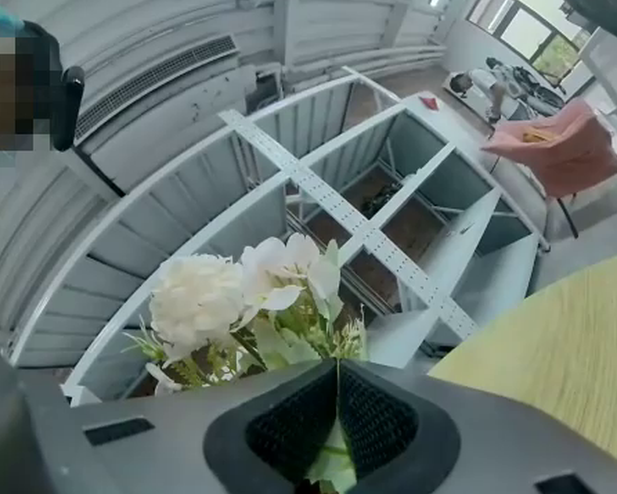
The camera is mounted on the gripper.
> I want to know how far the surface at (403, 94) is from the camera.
That's 2.30 metres.
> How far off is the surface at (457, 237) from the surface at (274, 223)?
Approximately 1.06 metres.
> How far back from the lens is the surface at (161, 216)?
1.03 metres, roughly.
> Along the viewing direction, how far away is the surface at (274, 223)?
About 1.16 metres.
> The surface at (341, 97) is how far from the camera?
Somewhere near 1.37 metres.
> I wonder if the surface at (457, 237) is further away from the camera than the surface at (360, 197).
No
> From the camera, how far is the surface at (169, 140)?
The camera is 1.38 metres from the surface at (169, 140).
